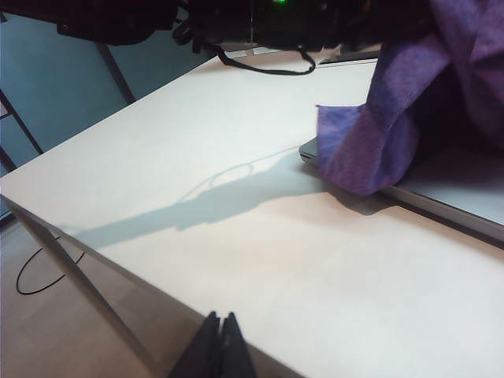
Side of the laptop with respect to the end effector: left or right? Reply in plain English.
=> The laptop is positioned to the gripper's right.
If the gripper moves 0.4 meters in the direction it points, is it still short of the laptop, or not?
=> No.
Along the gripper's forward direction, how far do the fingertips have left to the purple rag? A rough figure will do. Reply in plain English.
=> Only counting the approach direction, the purple rag is forward of the fingertip plane by 0.22 meters.
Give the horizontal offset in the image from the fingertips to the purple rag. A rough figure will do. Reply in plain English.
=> For the fingers to line up with the purple rag, the hand should shift 0.10 meters right.
